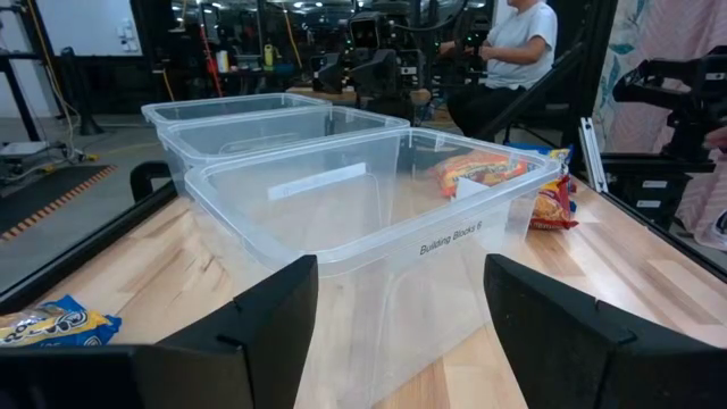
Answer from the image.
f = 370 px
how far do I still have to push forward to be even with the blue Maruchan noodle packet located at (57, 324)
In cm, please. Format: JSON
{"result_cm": 13.6}
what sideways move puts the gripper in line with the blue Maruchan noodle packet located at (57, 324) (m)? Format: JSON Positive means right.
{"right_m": -0.250}
